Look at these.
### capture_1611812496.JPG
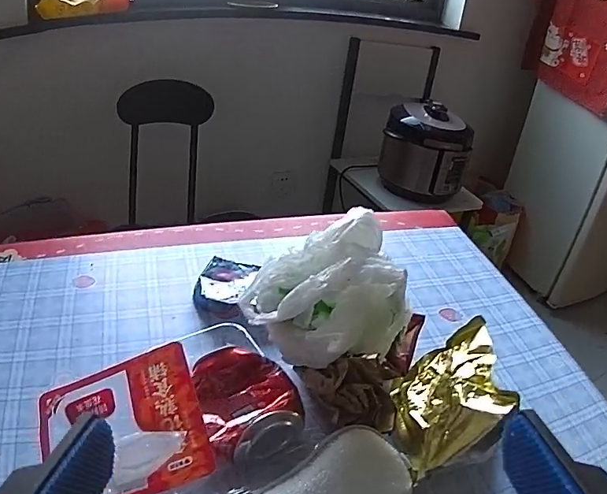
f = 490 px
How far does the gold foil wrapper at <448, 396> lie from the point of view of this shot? About 38.1 cm.
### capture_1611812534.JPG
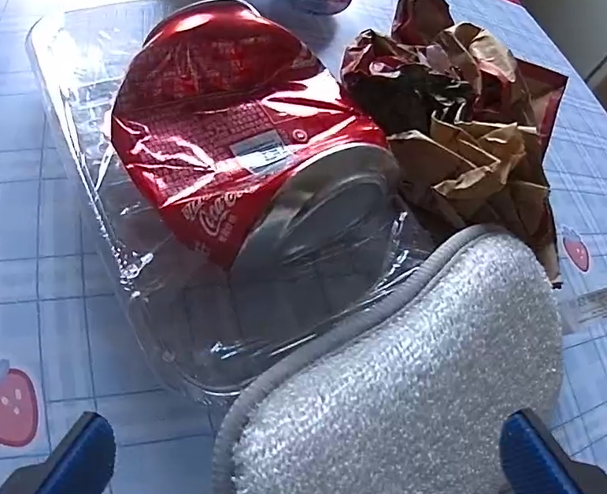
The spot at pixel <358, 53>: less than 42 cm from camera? Yes.
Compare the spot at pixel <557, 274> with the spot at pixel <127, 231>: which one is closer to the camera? The spot at pixel <127, 231>.
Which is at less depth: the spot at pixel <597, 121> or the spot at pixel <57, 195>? The spot at pixel <57, 195>.
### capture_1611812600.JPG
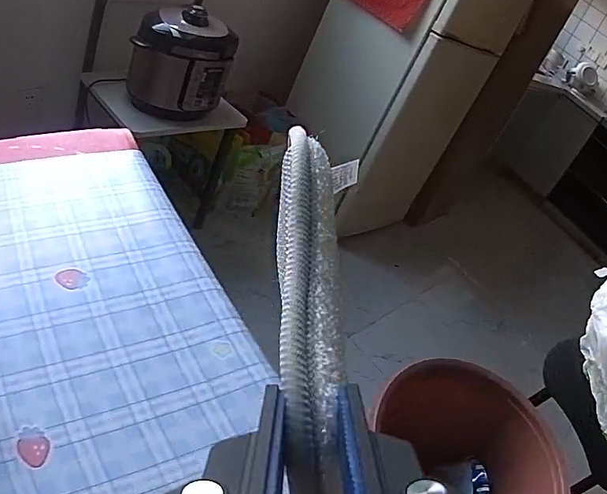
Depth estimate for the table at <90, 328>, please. About 36.1 cm.
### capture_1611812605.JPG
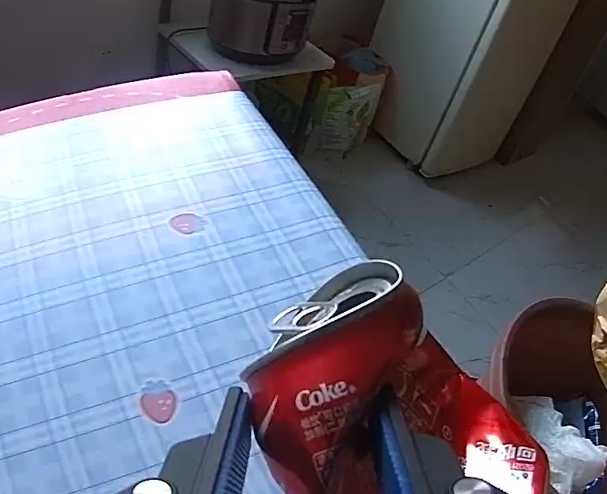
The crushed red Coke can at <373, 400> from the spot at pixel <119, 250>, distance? About 30.6 cm.
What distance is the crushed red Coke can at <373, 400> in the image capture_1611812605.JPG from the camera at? About 10.9 cm.
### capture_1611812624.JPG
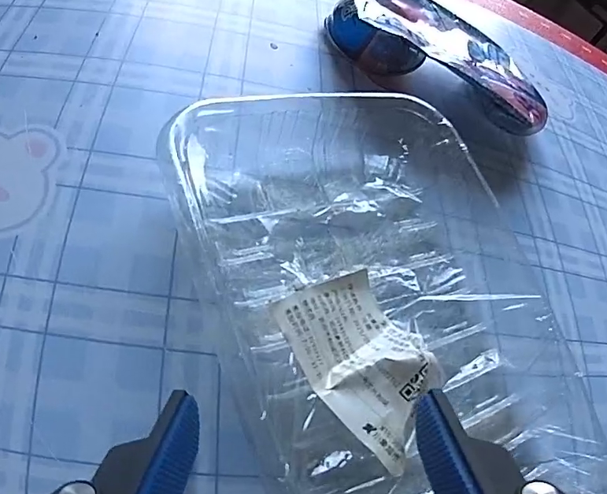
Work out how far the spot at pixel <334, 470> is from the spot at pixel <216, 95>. About 14.4 cm.
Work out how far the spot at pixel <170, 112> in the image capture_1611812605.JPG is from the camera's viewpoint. About 49.9 cm.
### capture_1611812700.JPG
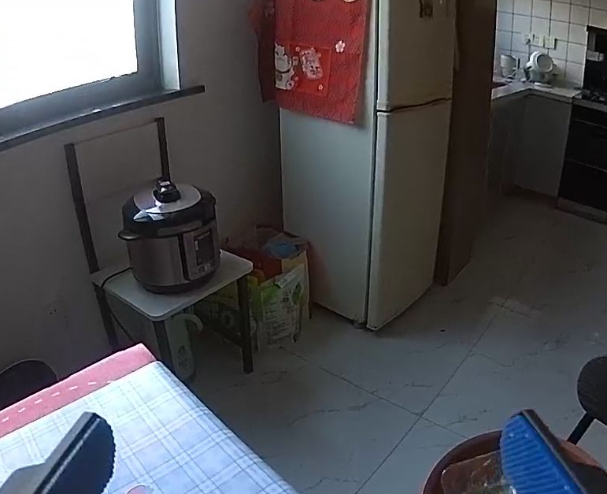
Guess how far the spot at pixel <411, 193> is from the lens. About 174.2 cm.
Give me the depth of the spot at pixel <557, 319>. About 193.6 cm.
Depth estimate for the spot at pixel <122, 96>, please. About 156.2 cm.
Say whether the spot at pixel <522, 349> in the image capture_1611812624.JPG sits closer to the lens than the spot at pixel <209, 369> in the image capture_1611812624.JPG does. No.
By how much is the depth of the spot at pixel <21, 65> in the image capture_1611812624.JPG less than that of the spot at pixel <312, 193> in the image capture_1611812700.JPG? 164.3 cm.
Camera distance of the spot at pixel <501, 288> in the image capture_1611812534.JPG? About 15.9 cm.
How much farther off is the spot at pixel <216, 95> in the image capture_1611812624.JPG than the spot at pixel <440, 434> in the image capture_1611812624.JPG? About 8.8 cm.
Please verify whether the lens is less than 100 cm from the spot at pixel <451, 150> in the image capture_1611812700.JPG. No.
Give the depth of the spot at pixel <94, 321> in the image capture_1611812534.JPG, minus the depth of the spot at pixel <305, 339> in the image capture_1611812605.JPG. 3.1 cm.
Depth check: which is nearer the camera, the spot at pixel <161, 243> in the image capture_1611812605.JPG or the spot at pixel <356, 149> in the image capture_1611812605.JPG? The spot at pixel <161, 243> in the image capture_1611812605.JPG.
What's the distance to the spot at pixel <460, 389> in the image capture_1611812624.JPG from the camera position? About 15.3 cm.
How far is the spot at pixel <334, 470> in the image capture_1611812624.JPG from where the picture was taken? About 12.0 cm.
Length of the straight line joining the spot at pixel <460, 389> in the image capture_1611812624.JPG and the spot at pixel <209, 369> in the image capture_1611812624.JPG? About 8.4 cm.
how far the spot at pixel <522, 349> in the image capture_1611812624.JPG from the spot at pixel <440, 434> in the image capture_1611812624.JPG About 9.2 cm.
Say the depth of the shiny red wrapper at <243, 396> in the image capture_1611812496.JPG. About 40.3 cm.
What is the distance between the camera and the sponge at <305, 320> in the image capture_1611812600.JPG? About 11.8 cm.
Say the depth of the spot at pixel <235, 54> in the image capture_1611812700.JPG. About 170.0 cm.
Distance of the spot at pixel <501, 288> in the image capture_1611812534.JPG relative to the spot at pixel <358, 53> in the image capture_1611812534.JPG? About 12.1 cm.
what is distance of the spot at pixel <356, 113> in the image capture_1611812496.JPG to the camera About 162.4 cm.
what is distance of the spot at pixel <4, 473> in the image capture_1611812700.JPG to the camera About 45.7 cm.
